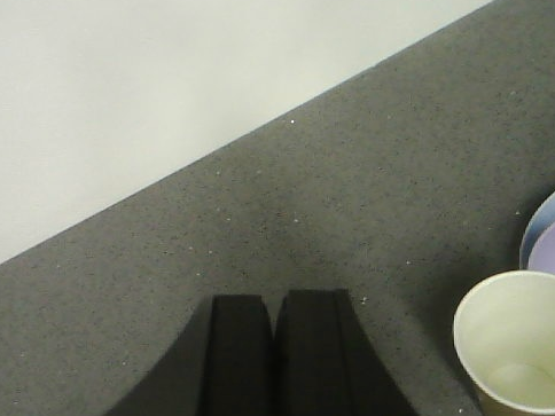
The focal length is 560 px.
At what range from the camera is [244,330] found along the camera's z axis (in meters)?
0.102

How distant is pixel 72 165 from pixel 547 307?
49.2 centimetres

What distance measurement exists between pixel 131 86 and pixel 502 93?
0.402m

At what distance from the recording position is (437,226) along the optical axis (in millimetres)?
550

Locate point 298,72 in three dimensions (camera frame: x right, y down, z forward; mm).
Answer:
(25, -161, 670)

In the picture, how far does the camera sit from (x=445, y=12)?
2.286 ft

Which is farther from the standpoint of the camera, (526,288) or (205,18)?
(205,18)

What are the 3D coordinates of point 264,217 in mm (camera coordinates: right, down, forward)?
(-15, 10, 615)

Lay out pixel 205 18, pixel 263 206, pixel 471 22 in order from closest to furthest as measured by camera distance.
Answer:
pixel 205 18 < pixel 263 206 < pixel 471 22

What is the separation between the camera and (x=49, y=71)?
54.7cm

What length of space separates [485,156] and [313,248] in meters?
0.199

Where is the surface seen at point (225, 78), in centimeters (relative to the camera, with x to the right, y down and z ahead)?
(-5.9, -14.6, 63.4)

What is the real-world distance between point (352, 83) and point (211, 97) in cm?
17.8

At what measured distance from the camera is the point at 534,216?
496 mm

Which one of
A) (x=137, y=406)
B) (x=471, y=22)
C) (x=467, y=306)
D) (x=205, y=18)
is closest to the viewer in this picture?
(x=137, y=406)

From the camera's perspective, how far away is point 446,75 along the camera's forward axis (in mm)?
660

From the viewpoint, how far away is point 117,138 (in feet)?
2.070

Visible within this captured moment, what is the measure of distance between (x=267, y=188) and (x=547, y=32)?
370mm

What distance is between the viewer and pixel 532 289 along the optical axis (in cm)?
38.2

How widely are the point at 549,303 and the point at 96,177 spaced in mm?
487

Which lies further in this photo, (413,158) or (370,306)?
(413,158)

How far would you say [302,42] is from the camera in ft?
2.106
